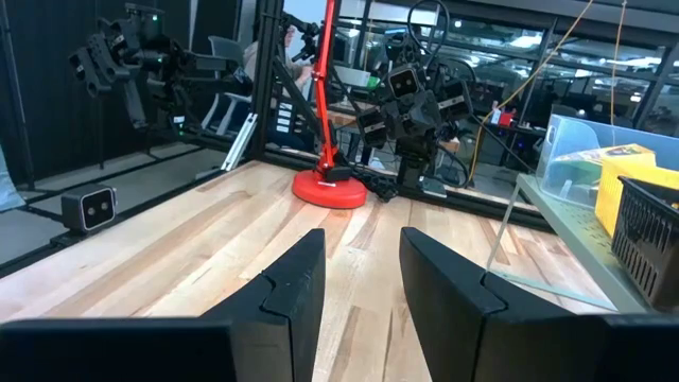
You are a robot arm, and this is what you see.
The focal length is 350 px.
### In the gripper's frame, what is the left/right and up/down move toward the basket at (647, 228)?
166 mm right and 35 mm down.

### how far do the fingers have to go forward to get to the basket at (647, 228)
Approximately 79 mm.

